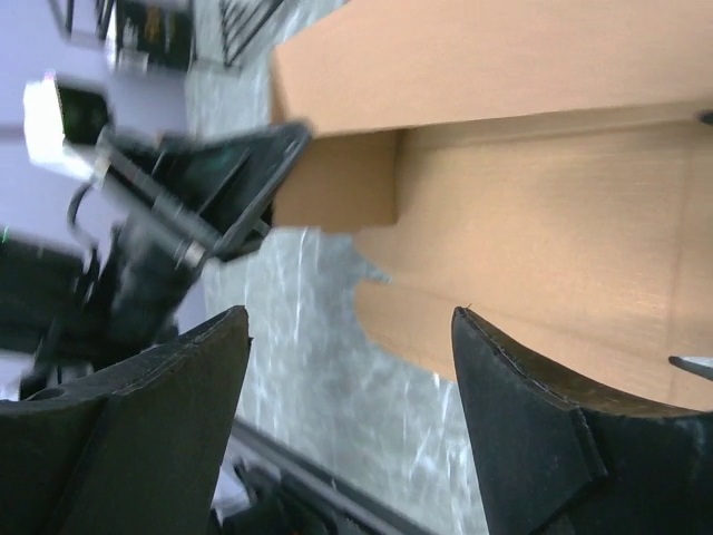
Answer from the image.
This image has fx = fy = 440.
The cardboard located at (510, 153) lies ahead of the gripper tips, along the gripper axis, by 10.9 cm.
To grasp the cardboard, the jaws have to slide right.
